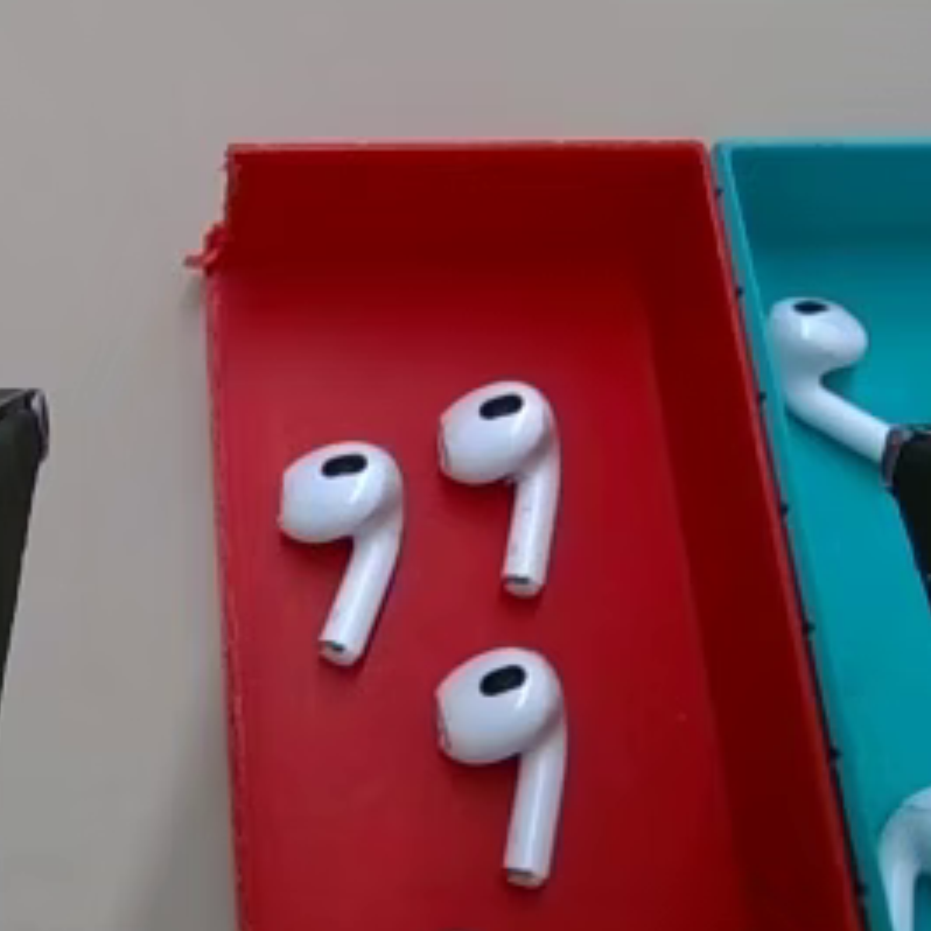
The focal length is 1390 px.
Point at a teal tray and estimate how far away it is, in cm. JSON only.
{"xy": [929, 236], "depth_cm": 23.7}
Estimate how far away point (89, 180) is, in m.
0.23
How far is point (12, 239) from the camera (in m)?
0.22
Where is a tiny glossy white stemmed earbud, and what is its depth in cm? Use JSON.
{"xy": [502, 432], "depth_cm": 20.3}
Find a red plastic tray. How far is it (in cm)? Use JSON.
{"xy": [383, 274], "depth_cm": 22.2}
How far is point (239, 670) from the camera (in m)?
0.20
